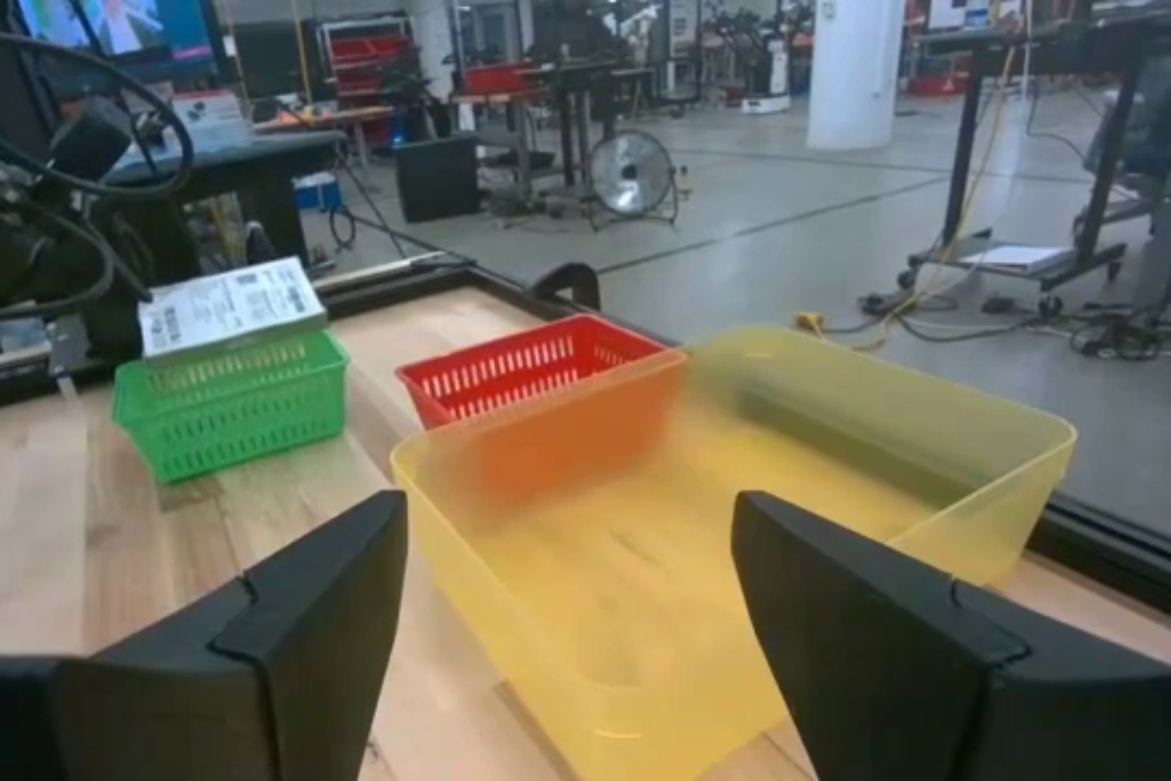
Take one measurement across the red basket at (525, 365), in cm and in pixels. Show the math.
Real span ≈ 15.4 cm
Edge pixels: (412, 399), (632, 333)
Span in the image = √((632 - 412)² + (399 - 333)²) = 230 px
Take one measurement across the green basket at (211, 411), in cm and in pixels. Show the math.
Real span ≈ 14.1 cm
Edge pixels: (121, 426), (344, 389)
Span in the image = √((344 - 121)² + (426 - 389)²) = 226 px
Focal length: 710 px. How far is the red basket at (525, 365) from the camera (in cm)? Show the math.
Depth = focal length × real span / span in the image = 710 × 15.4 / 230 = 47.5 cm
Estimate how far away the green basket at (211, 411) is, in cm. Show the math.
Depth = focal length × real span / span in the image = 710 × 14.1 / 226 = 44.3 cm
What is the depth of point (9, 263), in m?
0.384
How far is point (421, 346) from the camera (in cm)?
64.9
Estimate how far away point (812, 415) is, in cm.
41.5
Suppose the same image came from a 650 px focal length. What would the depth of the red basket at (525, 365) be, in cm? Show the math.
Depth = focal length × real span / span in the image = 650 × 15.4 / 230 = 43.5 cm
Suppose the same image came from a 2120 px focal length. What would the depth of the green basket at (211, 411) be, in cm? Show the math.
Depth = focal length × real span / span in the image = 2120 × 14.1 / 226 = 132.3 cm
